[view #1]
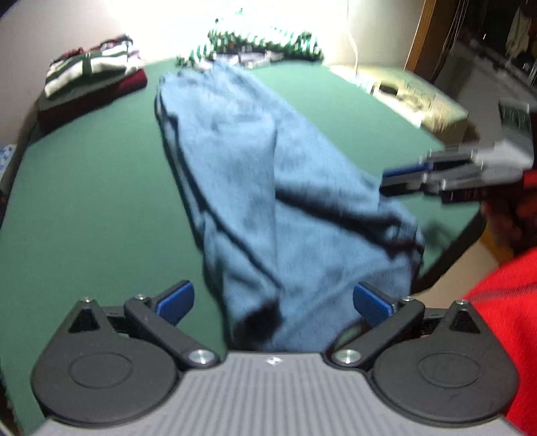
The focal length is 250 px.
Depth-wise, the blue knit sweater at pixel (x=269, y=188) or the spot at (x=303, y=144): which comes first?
The blue knit sweater at pixel (x=269, y=188).

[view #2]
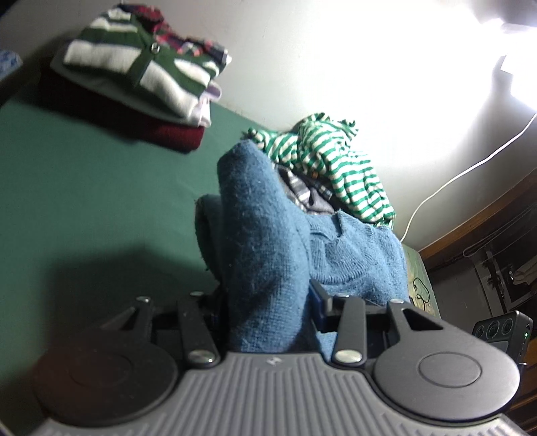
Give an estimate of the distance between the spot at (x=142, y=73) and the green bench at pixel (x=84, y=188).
14.5 cm.

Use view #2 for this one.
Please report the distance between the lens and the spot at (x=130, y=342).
6.2 cm.

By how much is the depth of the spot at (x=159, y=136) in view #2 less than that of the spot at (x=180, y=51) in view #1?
27.5 cm.

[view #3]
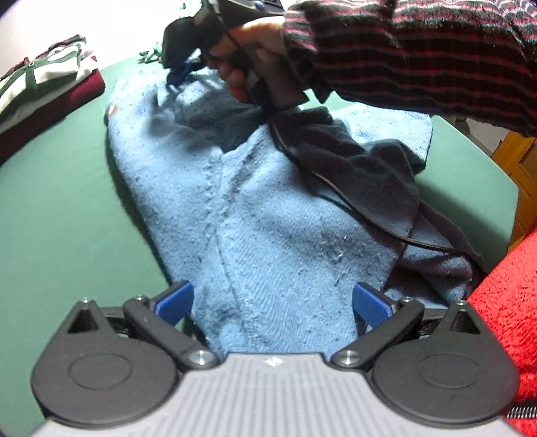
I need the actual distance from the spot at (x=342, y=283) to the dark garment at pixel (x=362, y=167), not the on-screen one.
9.4 cm.

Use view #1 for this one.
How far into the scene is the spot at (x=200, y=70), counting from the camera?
49.7 cm.

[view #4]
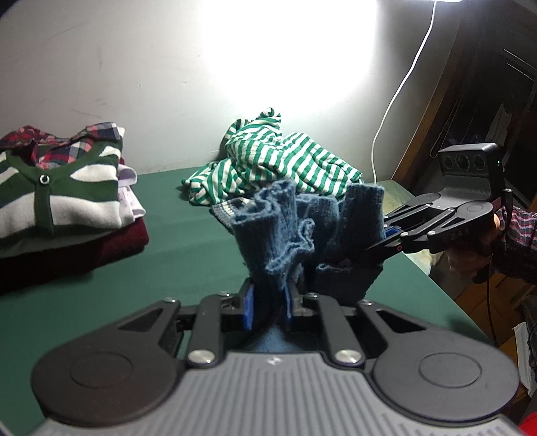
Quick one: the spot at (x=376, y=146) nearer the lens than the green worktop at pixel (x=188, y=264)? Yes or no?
No.

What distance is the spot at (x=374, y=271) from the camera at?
21.7 cm.

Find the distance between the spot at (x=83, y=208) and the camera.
19.4 cm.

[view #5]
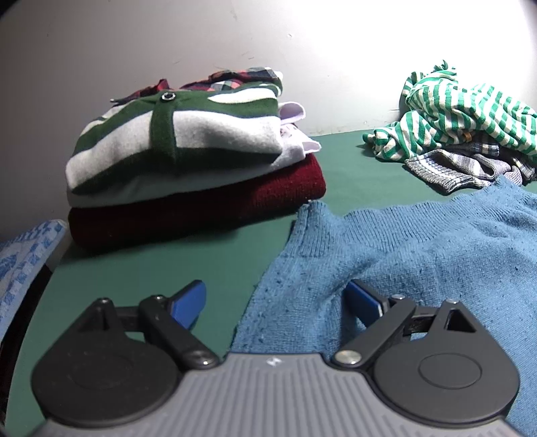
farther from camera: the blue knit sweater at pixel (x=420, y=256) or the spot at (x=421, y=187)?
The spot at (x=421, y=187).

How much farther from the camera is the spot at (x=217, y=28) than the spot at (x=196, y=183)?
8.0 cm.

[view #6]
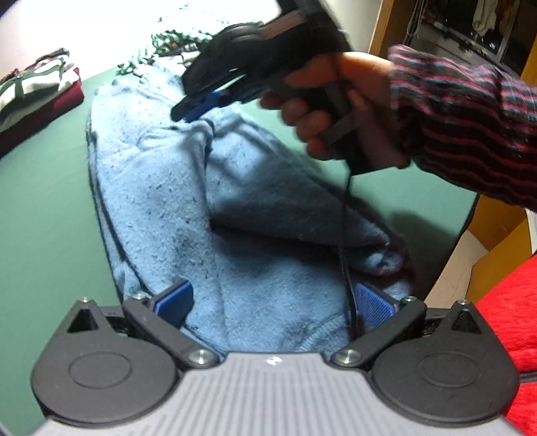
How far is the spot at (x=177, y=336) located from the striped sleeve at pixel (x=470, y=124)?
19.5 cm.

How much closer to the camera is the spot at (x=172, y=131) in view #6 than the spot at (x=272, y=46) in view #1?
26.4 cm.

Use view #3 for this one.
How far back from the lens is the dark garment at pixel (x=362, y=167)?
18.8 cm.

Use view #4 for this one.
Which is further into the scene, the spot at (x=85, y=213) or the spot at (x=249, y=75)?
The spot at (x=249, y=75).

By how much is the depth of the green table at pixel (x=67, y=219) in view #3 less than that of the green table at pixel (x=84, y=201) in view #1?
7.4 cm.

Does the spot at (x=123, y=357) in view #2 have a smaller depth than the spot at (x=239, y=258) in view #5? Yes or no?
Yes.

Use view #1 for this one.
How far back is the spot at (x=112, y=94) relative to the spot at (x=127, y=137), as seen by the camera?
6.5 cm.

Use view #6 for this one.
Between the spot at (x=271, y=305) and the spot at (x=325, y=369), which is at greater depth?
The spot at (x=271, y=305).

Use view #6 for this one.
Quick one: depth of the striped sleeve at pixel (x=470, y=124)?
11.9 cm.

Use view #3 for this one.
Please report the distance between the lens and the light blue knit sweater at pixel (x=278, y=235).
16.5 cm.

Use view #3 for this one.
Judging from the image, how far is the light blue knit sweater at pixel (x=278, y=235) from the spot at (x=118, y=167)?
16.4 cm.

